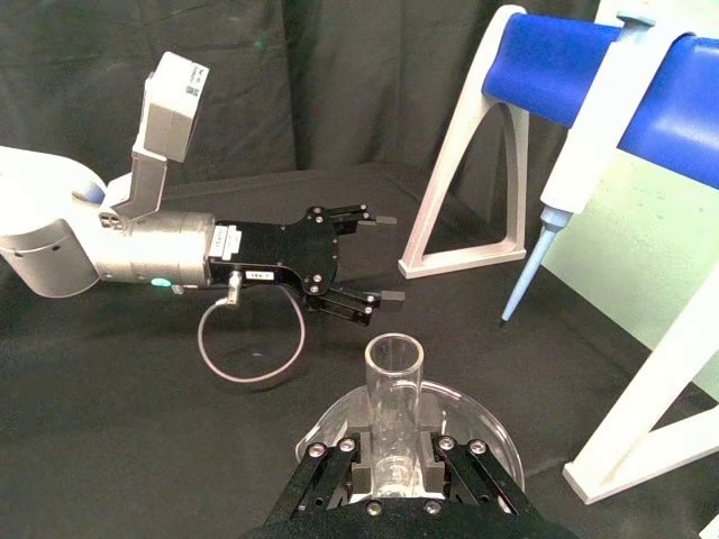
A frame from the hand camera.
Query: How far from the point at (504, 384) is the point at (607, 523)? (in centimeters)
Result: Approx. 12.7 cm
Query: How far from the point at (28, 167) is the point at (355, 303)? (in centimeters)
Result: Approx. 25.4 cm
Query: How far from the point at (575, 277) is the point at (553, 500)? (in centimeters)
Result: Approx. 65.6 cm
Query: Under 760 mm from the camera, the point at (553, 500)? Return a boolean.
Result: True
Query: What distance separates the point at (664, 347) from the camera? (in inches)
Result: Approx. 9.9 in
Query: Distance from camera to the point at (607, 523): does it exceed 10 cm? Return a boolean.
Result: True
